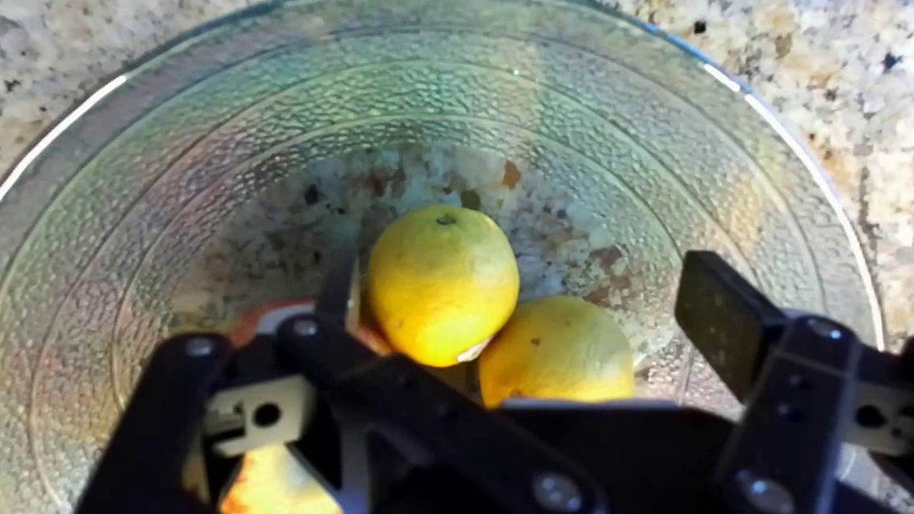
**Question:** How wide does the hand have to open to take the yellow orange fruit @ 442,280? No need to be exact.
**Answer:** The yellow orange fruit @ 442,280 is roughly 2in across.

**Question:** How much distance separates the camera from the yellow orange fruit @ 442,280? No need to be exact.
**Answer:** From the viewpoint of this photo, the yellow orange fruit @ 442,280 is 8in away.

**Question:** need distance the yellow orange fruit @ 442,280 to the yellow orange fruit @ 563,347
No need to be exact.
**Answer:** The distance of the yellow orange fruit @ 442,280 from the yellow orange fruit @ 563,347 is about 2in.

